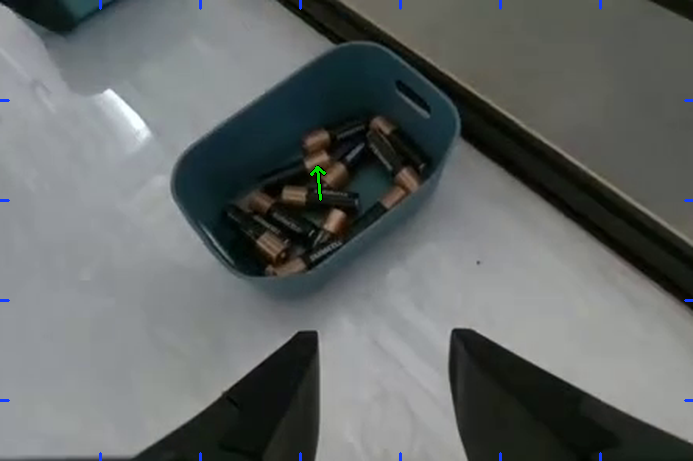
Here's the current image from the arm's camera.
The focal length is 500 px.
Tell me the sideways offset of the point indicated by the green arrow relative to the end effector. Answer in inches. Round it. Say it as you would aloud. Left one inch.
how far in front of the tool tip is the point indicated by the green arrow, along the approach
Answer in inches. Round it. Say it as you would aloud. Nine inches.
